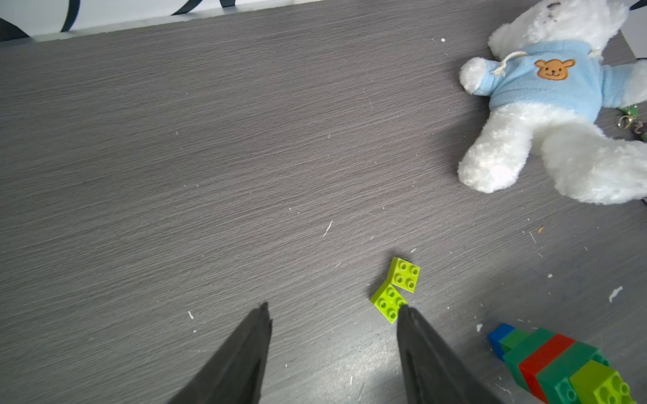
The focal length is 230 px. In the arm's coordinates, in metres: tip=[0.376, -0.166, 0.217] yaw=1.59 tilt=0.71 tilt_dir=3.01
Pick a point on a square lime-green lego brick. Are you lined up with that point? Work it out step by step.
Square lime-green lego brick: pixel (387, 299)
Going straight down, the gripper lands at: (309, 275)
Offset right in the picture ≈ 0.096 m
Offset up in the picture ≈ -0.027 m
Picture right, in the arm's axes = (cos(yaw), sin(yaw)) = (cos(1.59), sin(1.59)) = (-0.019, 1.000)
Picture up, in the arm's axes = (-sin(yaw), cos(yaw)) = (-1.000, -0.019)
Move = offset right × picture right + offset up × picture up = 0.096 × (-0.019, 1.000) + (-0.027) × (-1.000, -0.019) = (0.025, 0.097) m
Target = tip + move = (0.376, -0.166) + (0.025, 0.097) = (0.401, -0.069) m
Length of the move = √(0.025² + 0.097²) = 0.100 m
Lined up (within 0.02 m)? 0.100 ≥ 0.02, so no
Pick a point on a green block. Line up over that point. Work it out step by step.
Green block: pixel (535, 340)
Going straight down, the gripper lands at: (309, 275)
Offset right in the picture ≈ 0.262 m
Offset up in the picture ≈ -0.069 m
Picture right, in the arm's axes = (cos(yaw), sin(yaw)) = (cos(1.59), sin(1.59)) = (-0.019, 1.000)
Picture up, in the arm's axes = (-sin(yaw), cos(yaw)) = (-1.000, -0.019)
Move = offset right × picture right + offset up × picture up = 0.262 × (-0.019, 1.000) + (-0.069) × (-1.000, -0.019) = (0.064, 0.263) m
Target = tip + move = (0.376, -0.166) + (0.064, 0.263) = (0.440, 0.097) m
Length of the move = √(0.064² + 0.263²) = 0.271 m
Lined up to begin with (within 0.02 m)? 0.271 ≥ 0.02, so no
